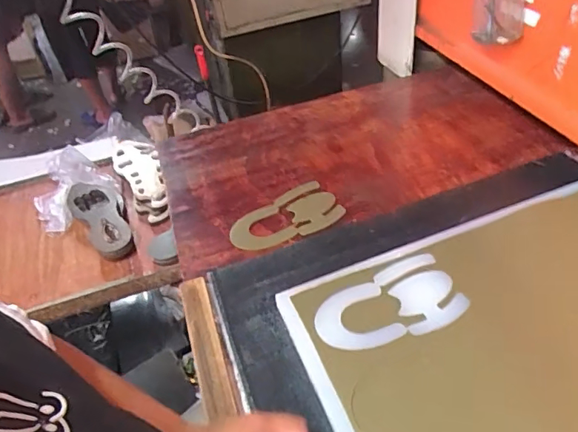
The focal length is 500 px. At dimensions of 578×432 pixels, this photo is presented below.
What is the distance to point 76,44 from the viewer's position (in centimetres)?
262.3

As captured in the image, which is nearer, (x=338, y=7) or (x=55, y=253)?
(x=55, y=253)

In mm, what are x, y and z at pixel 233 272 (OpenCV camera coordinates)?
(-76, 77, 681)

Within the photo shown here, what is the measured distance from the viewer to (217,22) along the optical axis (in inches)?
71.19

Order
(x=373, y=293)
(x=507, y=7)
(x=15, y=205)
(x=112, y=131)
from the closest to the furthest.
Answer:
(x=373, y=293) < (x=507, y=7) < (x=15, y=205) < (x=112, y=131)

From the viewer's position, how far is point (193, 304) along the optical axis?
0.631 metres

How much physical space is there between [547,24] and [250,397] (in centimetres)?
65.4

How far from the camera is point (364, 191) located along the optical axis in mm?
791

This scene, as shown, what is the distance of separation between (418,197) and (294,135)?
0.277 metres

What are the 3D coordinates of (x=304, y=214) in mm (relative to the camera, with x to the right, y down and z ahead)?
(24, -2, 765)

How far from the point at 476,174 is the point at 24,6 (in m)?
0.885

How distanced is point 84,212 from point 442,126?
2.569ft

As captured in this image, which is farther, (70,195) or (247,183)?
(70,195)

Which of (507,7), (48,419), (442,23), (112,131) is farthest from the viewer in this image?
(112,131)

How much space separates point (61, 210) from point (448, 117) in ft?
2.869

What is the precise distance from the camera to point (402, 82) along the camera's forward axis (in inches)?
41.94

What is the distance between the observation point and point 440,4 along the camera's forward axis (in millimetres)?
948

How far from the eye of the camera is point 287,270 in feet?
2.207

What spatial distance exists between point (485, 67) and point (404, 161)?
221 millimetres

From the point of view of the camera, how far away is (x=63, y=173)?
1237 millimetres

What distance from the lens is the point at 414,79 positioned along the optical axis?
3.476ft

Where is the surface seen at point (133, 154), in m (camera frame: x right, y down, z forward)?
(-0.408, -0.162, 1.307)
